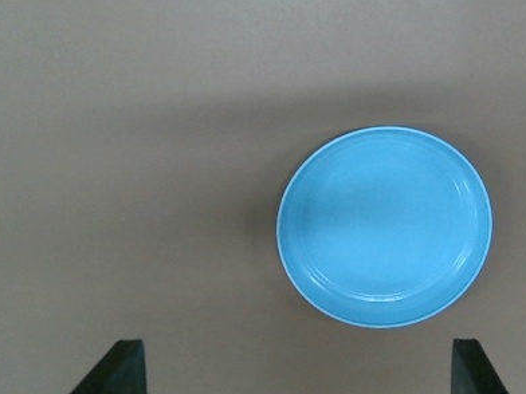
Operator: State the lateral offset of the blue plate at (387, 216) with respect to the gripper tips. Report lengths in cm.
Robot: 6.1 cm right
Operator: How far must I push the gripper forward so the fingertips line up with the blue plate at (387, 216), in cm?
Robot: around 32.7 cm
